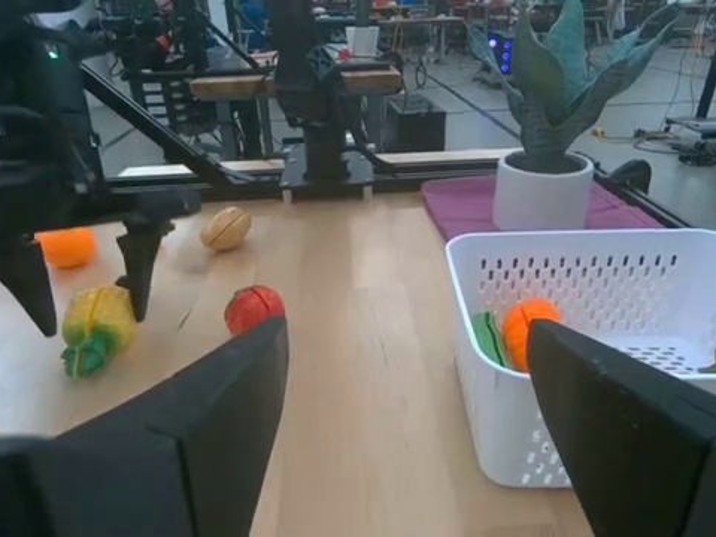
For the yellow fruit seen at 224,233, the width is 2.1in.
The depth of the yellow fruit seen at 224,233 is 20.1in.
